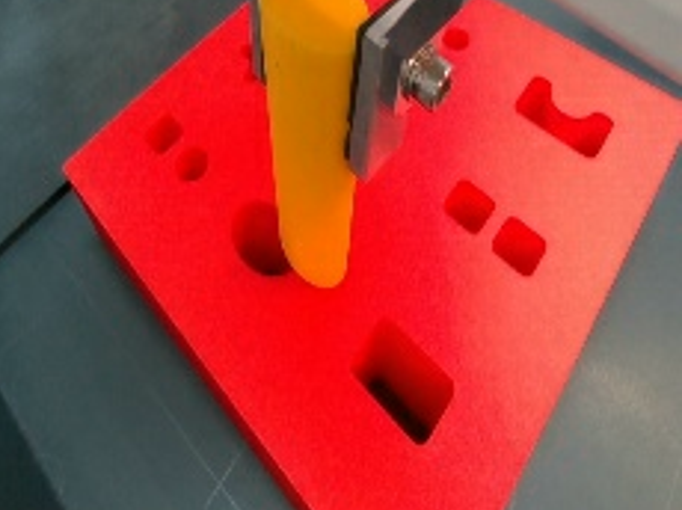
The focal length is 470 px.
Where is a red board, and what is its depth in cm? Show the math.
Pixel: (401, 407)
Opposite edges: (106, 126), (573, 360)
Apparent size = sqrt((573 - 106)**2 + (360 - 126)**2) = 522 px
Physical size ~ 23.8 cm
Distance from the camera = focal length * physical size / apparent size = 470 * 23.8 / 522 = 21.4 cm
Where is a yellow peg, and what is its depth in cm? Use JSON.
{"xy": [312, 16], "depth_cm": 11.8}
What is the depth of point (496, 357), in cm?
17.9
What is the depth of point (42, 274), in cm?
27.5
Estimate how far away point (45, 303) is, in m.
0.27
